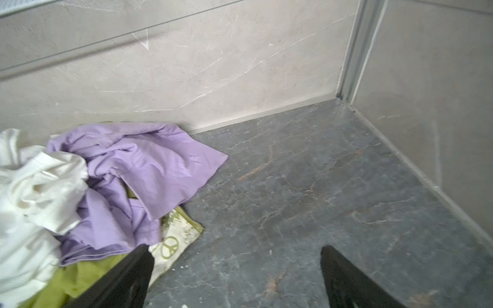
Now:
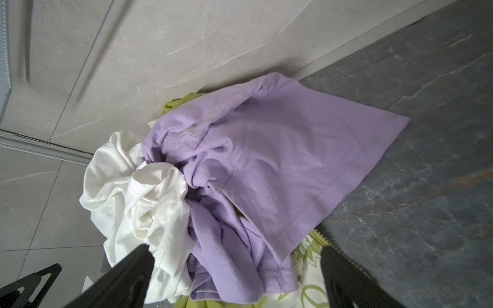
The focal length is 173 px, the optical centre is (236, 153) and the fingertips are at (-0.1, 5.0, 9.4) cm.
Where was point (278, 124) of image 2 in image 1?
[169, 149]
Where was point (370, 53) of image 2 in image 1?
[221, 130]
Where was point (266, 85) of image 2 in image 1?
[167, 128]
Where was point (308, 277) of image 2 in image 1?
[169, 232]
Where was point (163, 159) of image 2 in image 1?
[72, 153]
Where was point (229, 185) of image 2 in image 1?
[127, 175]
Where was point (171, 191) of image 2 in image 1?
[70, 177]
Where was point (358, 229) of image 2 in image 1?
[201, 204]
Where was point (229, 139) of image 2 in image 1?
[136, 145]
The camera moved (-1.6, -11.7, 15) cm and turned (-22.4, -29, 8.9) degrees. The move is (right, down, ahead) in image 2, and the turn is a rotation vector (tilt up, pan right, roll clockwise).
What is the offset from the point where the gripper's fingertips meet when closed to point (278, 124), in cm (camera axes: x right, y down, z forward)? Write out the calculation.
Match in image 1: (169, 149)
Lens distortion: small
Corrected for the turn = (169, 149) rotated by (22.4, 29, -8.9) degrees = (254, 82)
Parallax in y = 82 − 124 = -42 px
Pixels from centre = 82 − 153 = -71 px
Depth = (focal length × move down − pixels from centre × move ahead) ÷ parallax = (173 × (-11.7) − (-71) × 15) ÷ (-42) = (-2024.1 − (-1065)) ÷ (-42) = -959.1 ÷ (-42) = 22.8 cm
Right of the camera ≈ 5.5 cm
Down from the camera ≈ -3.7 cm
From the fingertips = (right, down, depth) − fingertips = (5.5, -3.7, 22.8) − (-0.1, 5.0, 9.4) = (5.6, -8.7, 13.4) cm
Between the fingers? no
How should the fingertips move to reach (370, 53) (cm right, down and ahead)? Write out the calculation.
Match in image 1: (221, 130)
Lens distortion: small
Corrected for the turn = (221, 130) rotated by (22.4, 29, -8.9) degrees = (308, 41)
Parallax in x = 308 − 370 = -62 px
Pixels from centre = 308 − 236 = 72 px
Depth = (focal length × move right − pixels from centre × move ahead) ÷ parallax = (173 × (-1.6) − 72 × 15) ÷ (-62) = (-276.8 − 1080) ÷ (-62) = -1356.8 ÷ (-62) = 21.9 cm
Right of the camera ≈ 17.1 cm
Down from the camera ≈ -11.9 cm
From the fingertips = (right, down, depth) − fingertips = (17.1, -11.9, 21.9) − (-0.1, 5.0, 9.4) = (17.2, -16.9, 12.5) cm
Between the fingers? no
